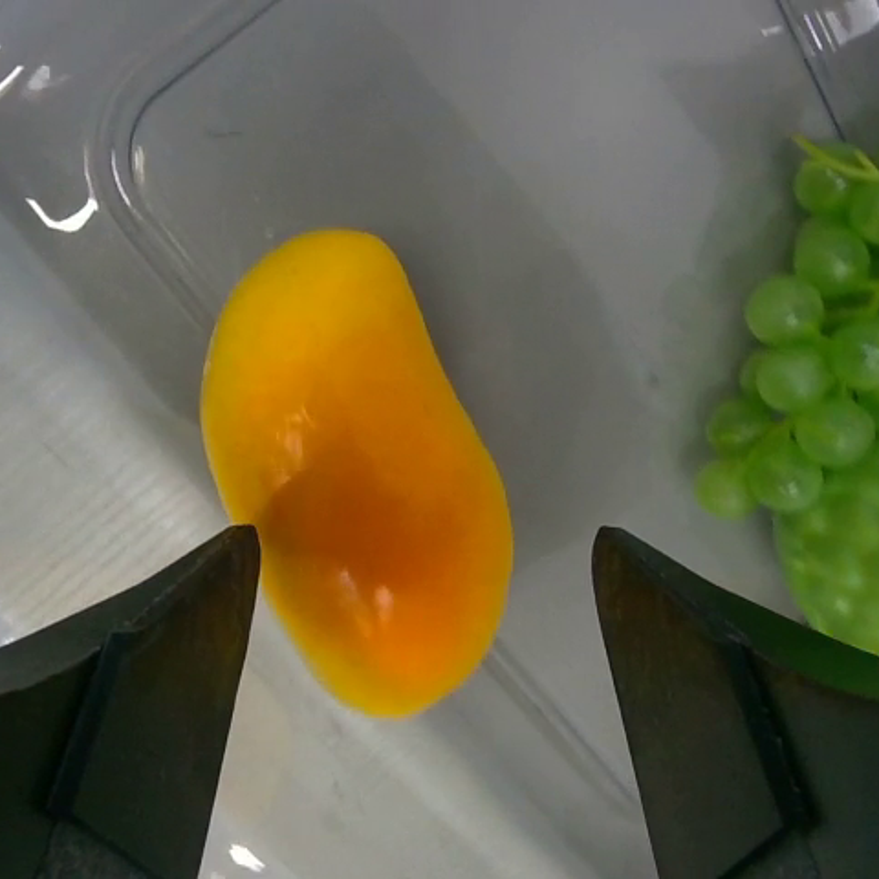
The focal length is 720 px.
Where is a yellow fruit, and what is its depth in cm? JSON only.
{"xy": [343, 444], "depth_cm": 15.3}
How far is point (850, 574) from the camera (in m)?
0.190
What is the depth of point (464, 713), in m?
0.235
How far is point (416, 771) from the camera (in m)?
0.238
